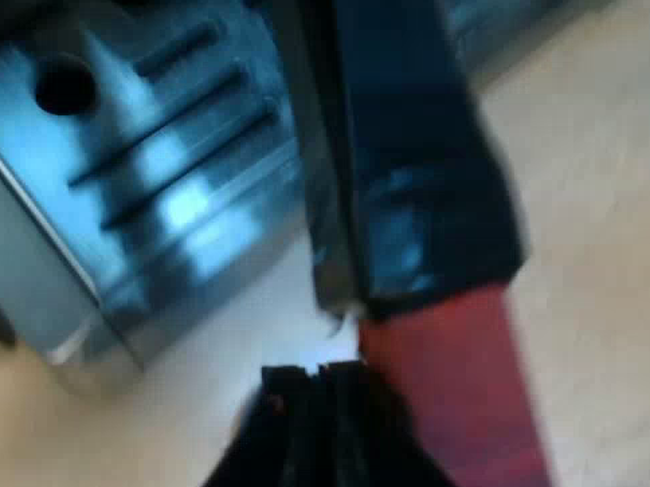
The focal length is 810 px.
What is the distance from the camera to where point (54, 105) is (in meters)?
0.24

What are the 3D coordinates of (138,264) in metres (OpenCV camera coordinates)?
(-0.055, 0.006, 0.238)

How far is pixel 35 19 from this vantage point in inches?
9.46

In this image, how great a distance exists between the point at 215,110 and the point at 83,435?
4.77 inches

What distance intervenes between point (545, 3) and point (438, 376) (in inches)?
9.26

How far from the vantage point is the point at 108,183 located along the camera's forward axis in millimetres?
237

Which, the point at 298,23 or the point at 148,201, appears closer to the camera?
the point at 298,23

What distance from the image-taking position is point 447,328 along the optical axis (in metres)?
0.10

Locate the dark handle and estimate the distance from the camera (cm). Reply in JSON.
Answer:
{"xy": [402, 129], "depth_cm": 10.9}

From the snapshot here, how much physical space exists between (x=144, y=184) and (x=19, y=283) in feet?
0.15

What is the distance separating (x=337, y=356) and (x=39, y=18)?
0.15 m

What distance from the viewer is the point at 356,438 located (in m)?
0.09

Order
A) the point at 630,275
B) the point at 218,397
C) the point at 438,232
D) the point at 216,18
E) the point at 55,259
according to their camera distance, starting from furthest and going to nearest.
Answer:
the point at 630,275 → the point at 218,397 → the point at 216,18 → the point at 55,259 → the point at 438,232

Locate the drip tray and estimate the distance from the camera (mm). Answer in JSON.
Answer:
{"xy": [173, 157], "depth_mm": 243}

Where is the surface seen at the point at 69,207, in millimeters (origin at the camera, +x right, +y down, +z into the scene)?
(-74, -10, 233)

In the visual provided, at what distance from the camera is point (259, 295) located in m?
0.30

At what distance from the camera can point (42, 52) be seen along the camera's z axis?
0.24 metres

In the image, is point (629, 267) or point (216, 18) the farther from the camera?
point (629, 267)

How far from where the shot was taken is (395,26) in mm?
112
